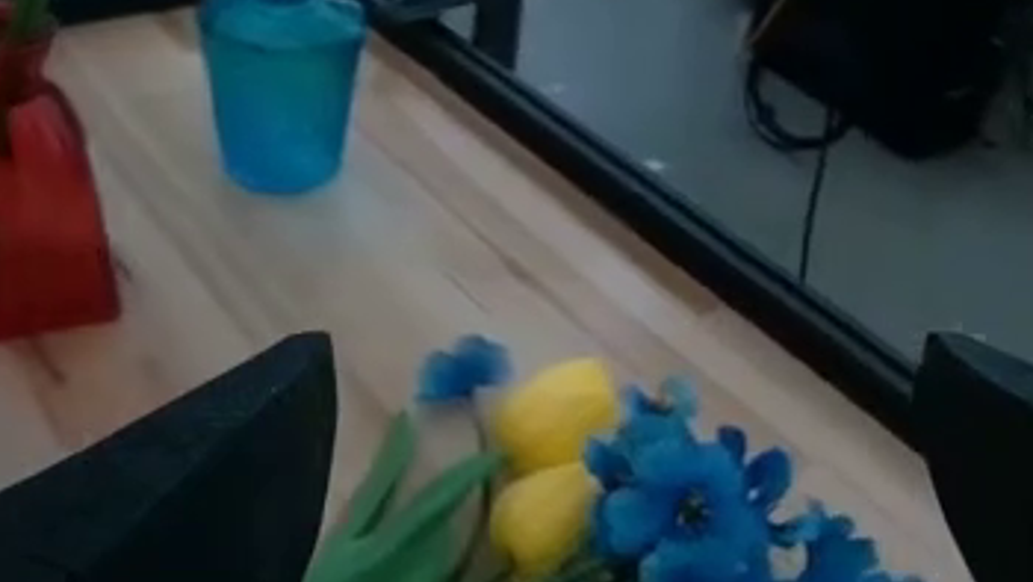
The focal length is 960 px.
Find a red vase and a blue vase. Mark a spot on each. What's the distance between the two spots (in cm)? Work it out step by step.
Red vase: pixel (16, 190), depth: about 31.4 cm
Blue vase: pixel (281, 57), depth: about 38.9 cm
Difference across the image: about 8.7 cm
Depth difference = 38.9 - 31.4 = 7.5 cm
Total distance = sqrt(difference across the image^2 + depth difference^2) = sqrt(8.7^2 + 7.5^2) = 11.5 cm
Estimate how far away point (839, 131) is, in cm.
222.6
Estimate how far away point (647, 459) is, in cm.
25.1
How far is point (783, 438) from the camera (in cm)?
35.6
